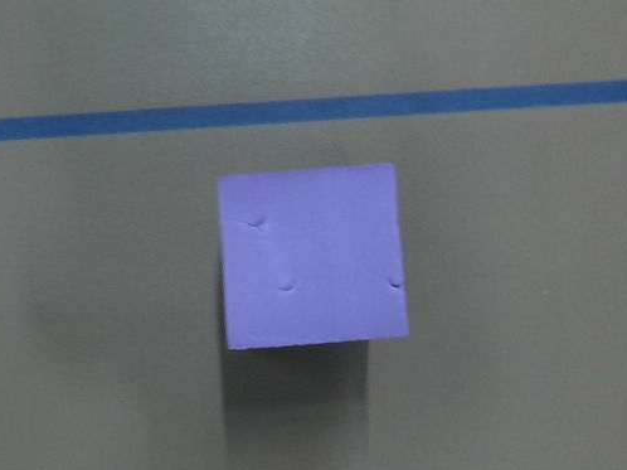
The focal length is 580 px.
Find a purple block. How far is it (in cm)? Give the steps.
Location: (312, 271)
Edges: (223, 263), (399, 249)
Size in the image = sqrt((399 - 223)^2 + (263 - 249)^2) = 177 px
Actual size: about 5.8 cm
Distance = focal length * actual size / size in the image = 580 * 5.8 / 177 = 19.0 cm
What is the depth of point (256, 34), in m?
0.256
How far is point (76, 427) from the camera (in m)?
0.252
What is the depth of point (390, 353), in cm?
25.1
